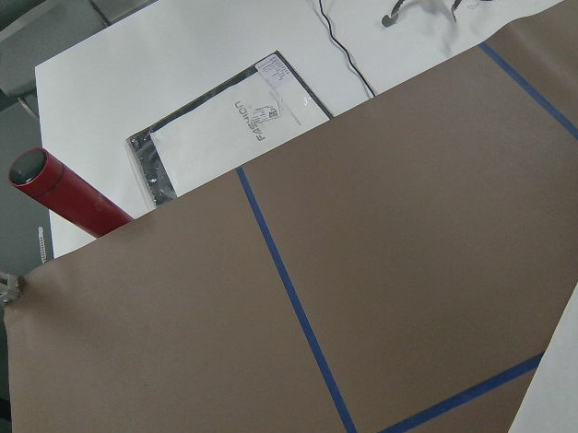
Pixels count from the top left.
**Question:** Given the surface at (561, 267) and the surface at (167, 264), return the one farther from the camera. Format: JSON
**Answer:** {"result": "surface at (167, 264)"}

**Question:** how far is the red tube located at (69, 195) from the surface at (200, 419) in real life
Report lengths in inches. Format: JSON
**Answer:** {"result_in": 13.8}

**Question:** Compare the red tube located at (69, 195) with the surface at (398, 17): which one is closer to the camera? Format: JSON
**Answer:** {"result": "red tube located at (69, 195)"}

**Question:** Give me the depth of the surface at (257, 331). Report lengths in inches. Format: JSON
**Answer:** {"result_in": 20.4}

